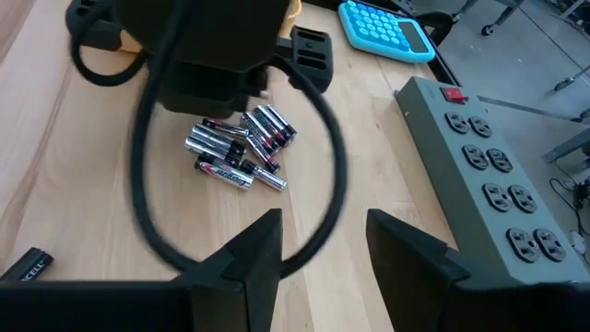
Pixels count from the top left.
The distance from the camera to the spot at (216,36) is 10.9 cm.
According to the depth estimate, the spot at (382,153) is 34.4 cm from the camera.
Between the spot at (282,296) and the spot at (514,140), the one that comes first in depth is the spot at (282,296).
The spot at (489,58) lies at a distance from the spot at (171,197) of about 362.9 cm.
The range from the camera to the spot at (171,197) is 22.9 cm.
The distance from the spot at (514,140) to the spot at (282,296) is 265.2 cm.
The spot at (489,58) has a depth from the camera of 300.5 cm.
